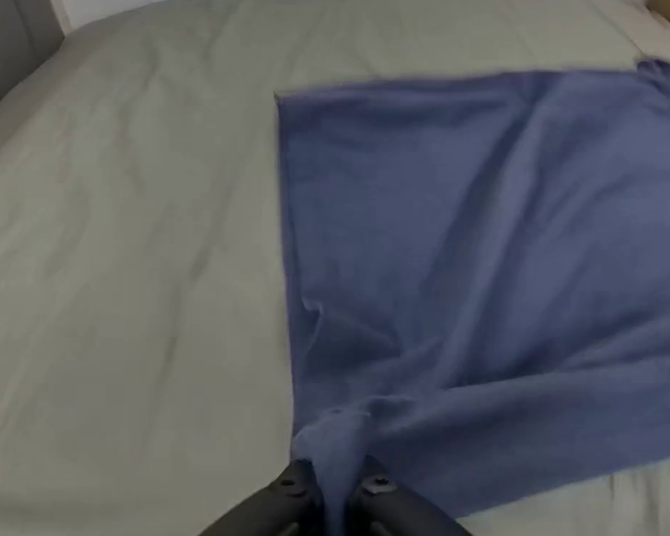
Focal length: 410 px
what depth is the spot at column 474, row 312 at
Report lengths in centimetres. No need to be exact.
20
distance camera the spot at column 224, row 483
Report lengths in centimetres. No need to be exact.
16
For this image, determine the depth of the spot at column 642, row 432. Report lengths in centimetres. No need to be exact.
15
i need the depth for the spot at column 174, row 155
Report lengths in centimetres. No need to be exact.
33
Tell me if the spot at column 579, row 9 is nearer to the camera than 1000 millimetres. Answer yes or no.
yes
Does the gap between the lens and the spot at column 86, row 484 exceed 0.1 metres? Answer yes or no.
yes
